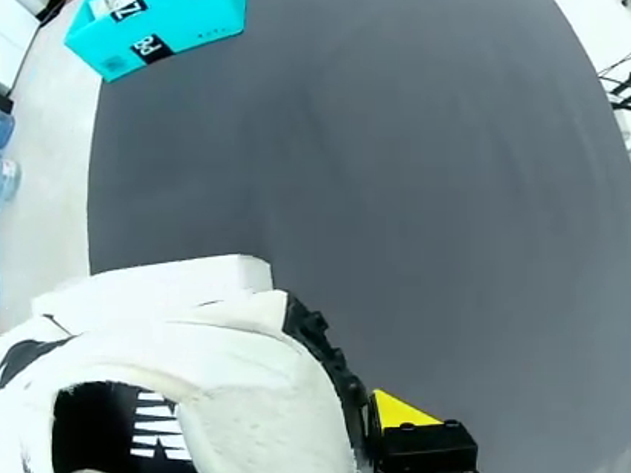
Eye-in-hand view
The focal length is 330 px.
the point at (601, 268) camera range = 14.4 in
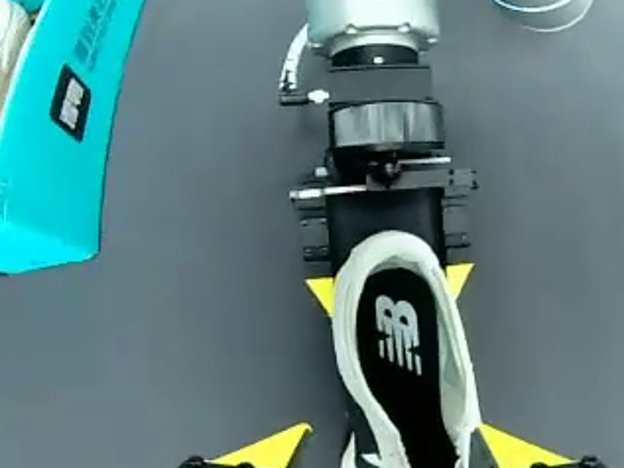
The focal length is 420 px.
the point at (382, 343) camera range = 11.4 in
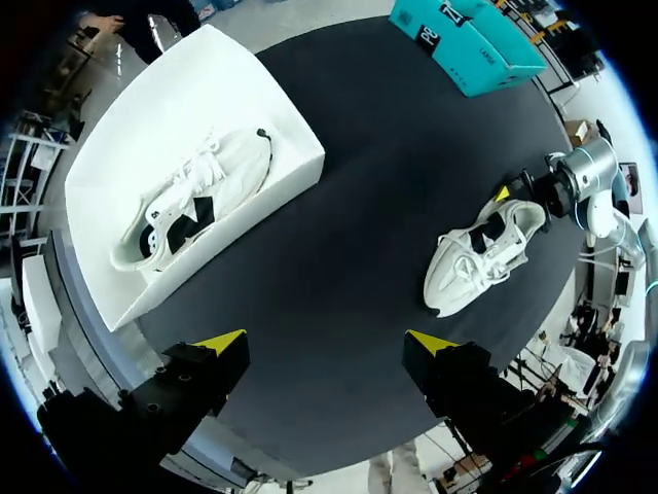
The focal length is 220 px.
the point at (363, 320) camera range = 13.6 in
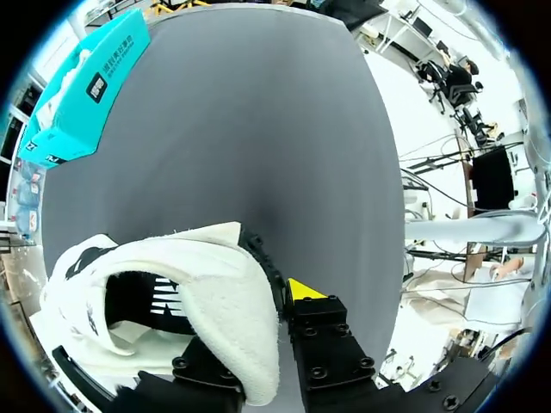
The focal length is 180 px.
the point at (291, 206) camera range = 11.4 in
